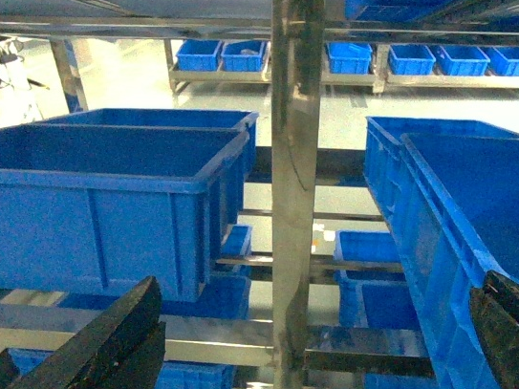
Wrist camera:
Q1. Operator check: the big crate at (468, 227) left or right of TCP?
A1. right

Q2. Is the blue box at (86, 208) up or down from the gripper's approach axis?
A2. down

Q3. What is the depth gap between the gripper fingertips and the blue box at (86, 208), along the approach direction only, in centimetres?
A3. approximately 30.4 centimetres

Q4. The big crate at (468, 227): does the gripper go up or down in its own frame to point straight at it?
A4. down

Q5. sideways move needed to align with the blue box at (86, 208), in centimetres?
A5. left 24.0 centimetres

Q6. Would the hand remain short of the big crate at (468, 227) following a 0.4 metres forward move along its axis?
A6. nope

